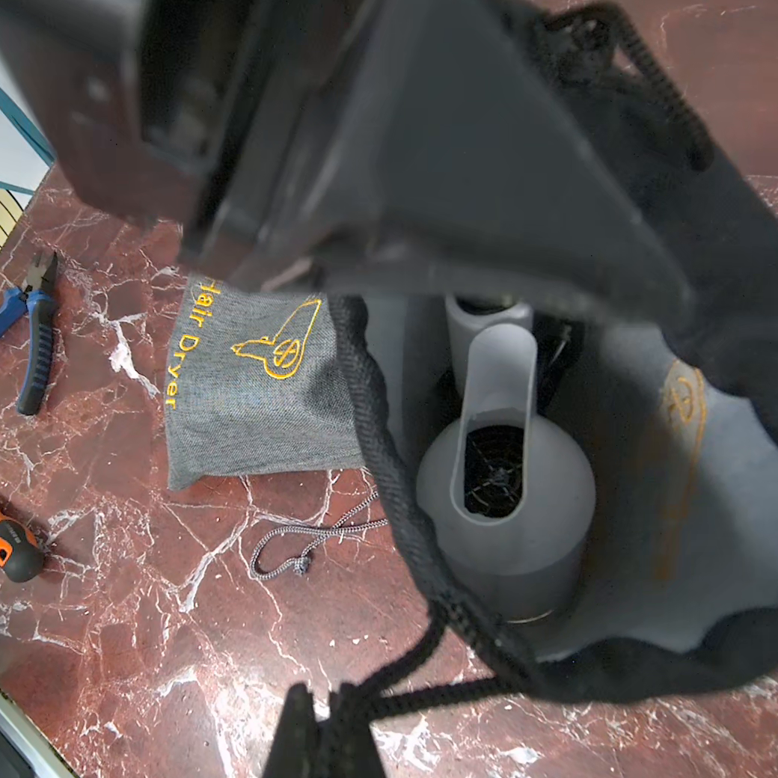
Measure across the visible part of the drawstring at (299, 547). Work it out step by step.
Physical size ~ 9.0 cm
Edges: (248, 567), (372, 520)
Size in the image = sqrt((372 - 248)**2 + (567 - 520)**2) = 133 px
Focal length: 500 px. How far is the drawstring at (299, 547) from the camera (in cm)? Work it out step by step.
Distance = focal length * physical size / size in the image = 500 * 9.0 / 133 = 33.8 cm
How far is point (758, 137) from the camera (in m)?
0.31
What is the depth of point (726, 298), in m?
0.12
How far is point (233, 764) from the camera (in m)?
0.31
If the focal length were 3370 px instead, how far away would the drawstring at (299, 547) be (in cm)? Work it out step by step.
Distance = focal length * physical size / size in the image = 3370 * 9.0 / 133 = 228.0 cm
